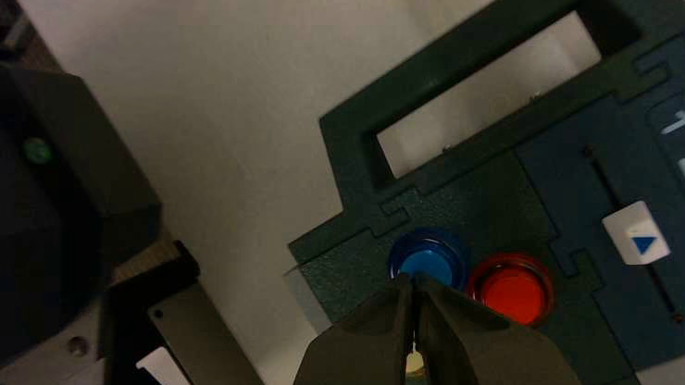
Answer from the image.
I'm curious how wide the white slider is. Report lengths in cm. 1.4 centimeters.
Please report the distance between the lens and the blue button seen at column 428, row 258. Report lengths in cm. 15.1 centimeters.
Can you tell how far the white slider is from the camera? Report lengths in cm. 12.8 centimeters.
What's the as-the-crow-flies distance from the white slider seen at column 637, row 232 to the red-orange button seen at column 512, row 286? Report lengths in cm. 4.5 centimeters.
